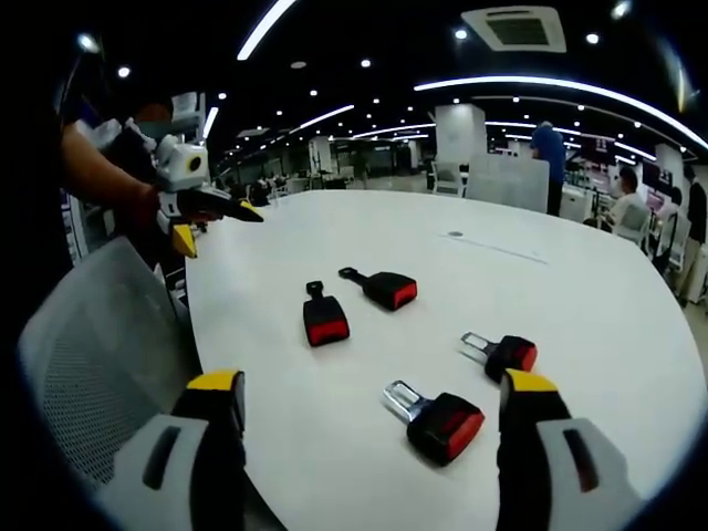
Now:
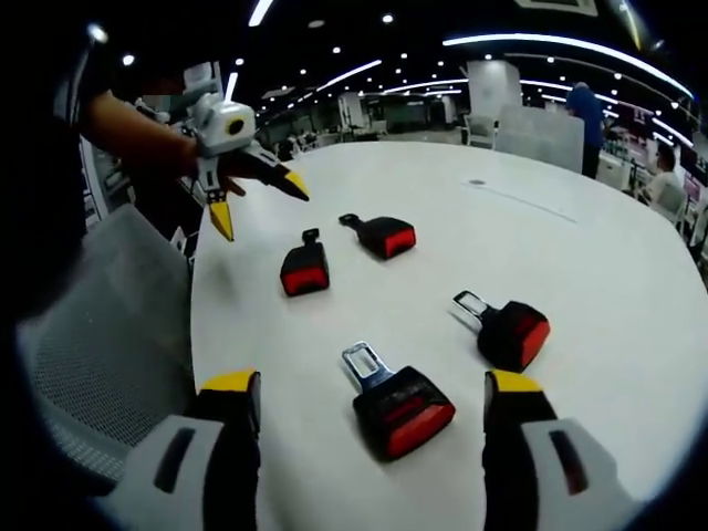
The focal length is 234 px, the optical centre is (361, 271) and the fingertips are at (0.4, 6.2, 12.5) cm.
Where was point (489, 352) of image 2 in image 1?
[495, 376]
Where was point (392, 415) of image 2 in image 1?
[445, 427]
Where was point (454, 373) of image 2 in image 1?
[473, 395]
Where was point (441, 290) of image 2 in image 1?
[447, 333]
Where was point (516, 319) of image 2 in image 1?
[512, 348]
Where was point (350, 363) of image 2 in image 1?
[392, 398]
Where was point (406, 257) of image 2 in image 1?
[410, 307]
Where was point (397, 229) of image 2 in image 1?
[402, 284]
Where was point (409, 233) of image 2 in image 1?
[412, 287]
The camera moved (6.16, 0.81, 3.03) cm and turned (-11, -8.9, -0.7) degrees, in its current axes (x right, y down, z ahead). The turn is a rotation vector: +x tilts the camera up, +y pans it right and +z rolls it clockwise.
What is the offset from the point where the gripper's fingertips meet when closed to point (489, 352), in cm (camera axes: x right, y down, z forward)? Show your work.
Same point in image 1: (495, 376)
Lens distortion: too large to triangulate
Depth by eye ≈ 14.3 cm
Right of the camera ≈ 9.2 cm
Down from the camera ≈ 5.8 cm
Offset = (right, down, depth) - fingertips = (9.2, 5.8, 14.3) - (0.4, 6.2, 12.5) = (8.8, -0.4, 1.8) cm
Between the fingers? no
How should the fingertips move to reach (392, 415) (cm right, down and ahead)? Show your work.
Same point in image 1: (445, 427)
Lens distortion: too large to triangulate
Depth by eye ≈ 10.8 cm
Right of the camera ≈ 1.6 cm
Down from the camera ≈ 7.8 cm
Offset = (right, down, depth) - fingertips = (1.6, 7.8, 10.8) - (0.4, 6.2, 12.5) = (1.2, 1.6, -1.7) cm
Between the fingers? maybe
